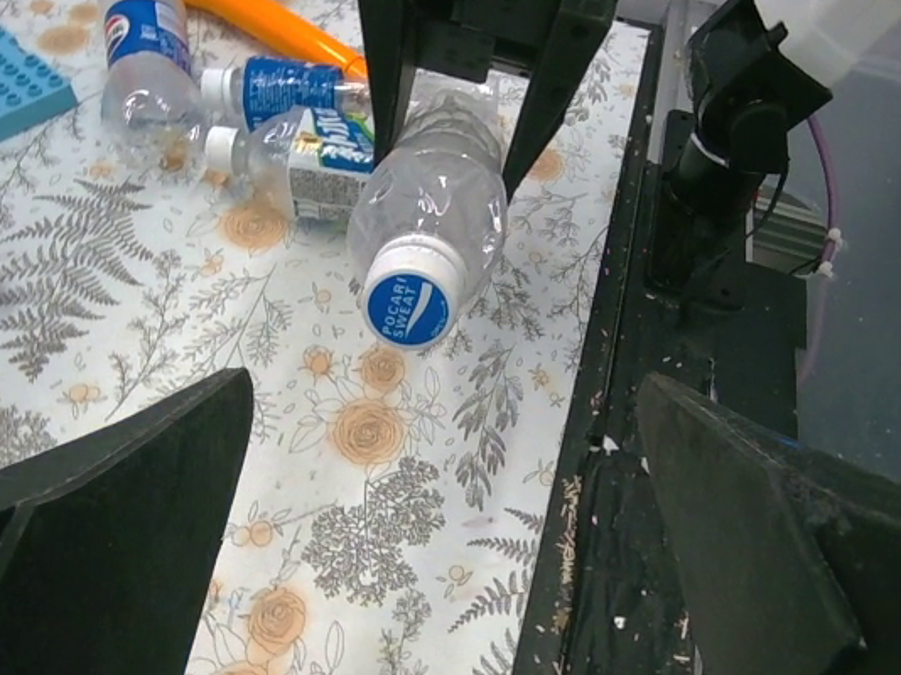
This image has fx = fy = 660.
right or left: where does the labelled bottle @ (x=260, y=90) have to go to get to the white bottle cap @ (x=415, y=284)?
Options: right | left
right
To put the white bottle cap @ (x=415, y=284) at the labelled bottle, which way in the frame must it move? Answer with up or down.
Options: down | up
up
Is the white bottle cap @ (x=415, y=284) too wide to be grasped by fingers that can open only to 3.9 centimetres?
Options: No | Yes
No
Which way does the labelled bottle need to move relative to the camera to reach the white bottle cap @ (x=415, y=284), farther or closer?
Options: farther | closer
closer
